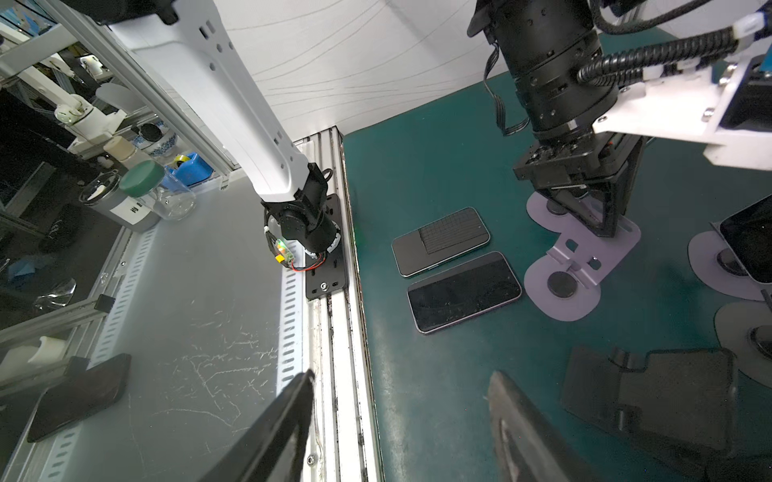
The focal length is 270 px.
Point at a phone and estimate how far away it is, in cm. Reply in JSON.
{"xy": [475, 286], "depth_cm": 37.9}
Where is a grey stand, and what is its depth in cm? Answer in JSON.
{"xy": [575, 295], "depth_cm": 34.3}
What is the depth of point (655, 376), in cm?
22.8
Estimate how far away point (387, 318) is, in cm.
39.1
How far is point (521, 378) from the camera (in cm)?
31.2
